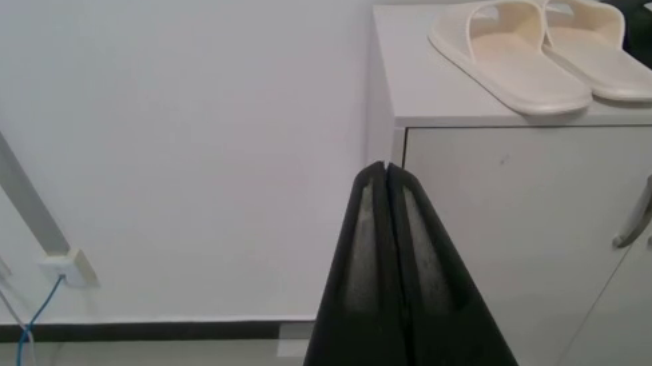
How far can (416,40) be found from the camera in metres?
0.44

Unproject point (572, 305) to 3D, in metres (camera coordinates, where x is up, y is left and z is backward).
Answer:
(-0.139, -0.279, -0.475)

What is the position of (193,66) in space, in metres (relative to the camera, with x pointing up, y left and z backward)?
(0.152, 0.173, -0.588)

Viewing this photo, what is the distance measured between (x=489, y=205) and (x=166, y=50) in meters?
0.44

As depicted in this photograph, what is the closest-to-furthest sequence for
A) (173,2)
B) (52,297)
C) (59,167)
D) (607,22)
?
(607,22), (173,2), (59,167), (52,297)

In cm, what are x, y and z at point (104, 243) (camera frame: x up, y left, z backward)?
(-10.8, 39.0, -79.0)

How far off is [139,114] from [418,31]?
40.2 cm

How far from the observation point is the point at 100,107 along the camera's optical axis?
624 mm

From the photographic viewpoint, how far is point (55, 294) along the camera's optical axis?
0.88 metres

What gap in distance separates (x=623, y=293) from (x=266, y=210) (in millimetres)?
516

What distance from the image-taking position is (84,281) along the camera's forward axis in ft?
2.71

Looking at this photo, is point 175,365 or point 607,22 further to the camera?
point 175,365

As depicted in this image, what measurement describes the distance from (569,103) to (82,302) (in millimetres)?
936

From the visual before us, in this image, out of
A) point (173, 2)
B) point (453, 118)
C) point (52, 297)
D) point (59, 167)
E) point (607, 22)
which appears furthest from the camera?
point (52, 297)

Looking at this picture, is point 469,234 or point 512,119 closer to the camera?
point 512,119

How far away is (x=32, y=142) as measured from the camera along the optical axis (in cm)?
66.1

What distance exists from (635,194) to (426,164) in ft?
0.66

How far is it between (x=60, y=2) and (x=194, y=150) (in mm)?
240

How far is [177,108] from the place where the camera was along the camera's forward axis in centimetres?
62.6

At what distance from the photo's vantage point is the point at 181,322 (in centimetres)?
92.2

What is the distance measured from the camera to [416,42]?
1.426 ft

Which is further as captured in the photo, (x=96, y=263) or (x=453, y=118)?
(x=96, y=263)

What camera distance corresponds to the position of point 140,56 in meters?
0.58
